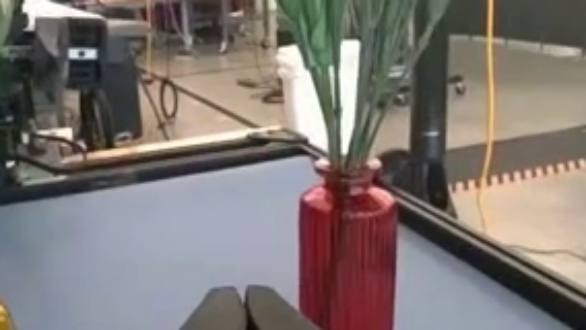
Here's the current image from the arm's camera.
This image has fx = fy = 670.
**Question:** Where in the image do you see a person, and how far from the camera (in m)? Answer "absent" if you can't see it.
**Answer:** absent

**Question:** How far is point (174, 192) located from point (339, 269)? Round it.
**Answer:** About 0.40 meters, straight-line.

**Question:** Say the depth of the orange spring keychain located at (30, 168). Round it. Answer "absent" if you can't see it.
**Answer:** absent

